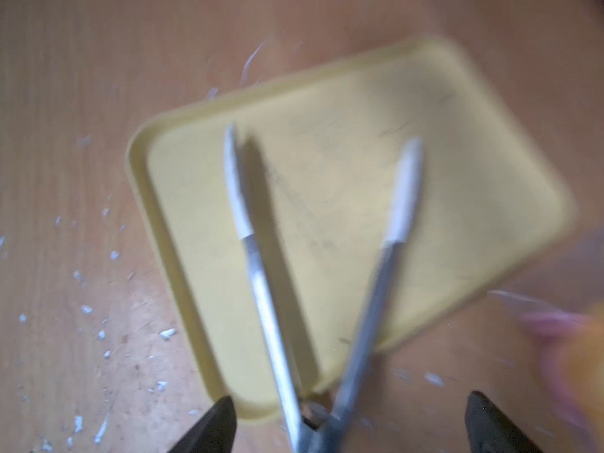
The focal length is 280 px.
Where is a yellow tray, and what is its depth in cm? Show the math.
Position in the image: (327, 122)
Endpoints: (168, 283), (536, 148)
Size in the image = sqrt((536 - 168)**2 + (283 - 148)**2) = 392 px
Actual size ~ 34.1 cm
Distance = focal length * actual size / size in the image = 280 * 34.1 / 392 = 24.4 cm
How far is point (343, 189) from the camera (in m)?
0.237
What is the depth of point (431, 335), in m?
0.208
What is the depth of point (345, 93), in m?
0.270
